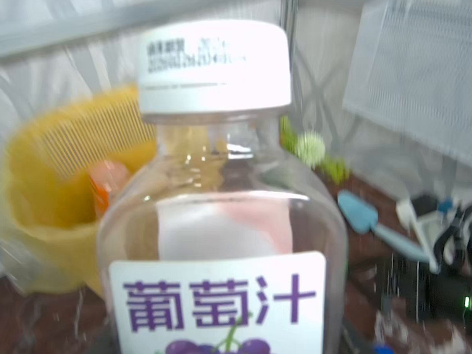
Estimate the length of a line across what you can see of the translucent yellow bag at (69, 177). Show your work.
True size ≈ 27.3 cm
Edges: (25, 291), (101, 95)
Size in the image = √((101 − 25)² + (291 − 95)²) = 210 px
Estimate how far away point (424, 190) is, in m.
0.626
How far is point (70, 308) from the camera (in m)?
0.485
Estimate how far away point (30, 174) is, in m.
0.341
